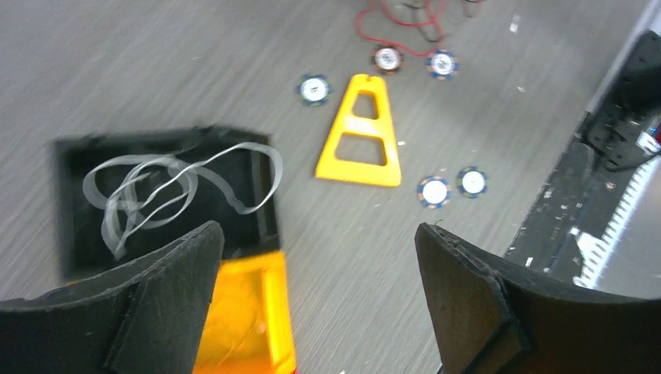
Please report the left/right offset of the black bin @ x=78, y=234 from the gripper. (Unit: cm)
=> 20.9 cm left
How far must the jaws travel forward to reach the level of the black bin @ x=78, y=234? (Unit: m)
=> 0.070 m
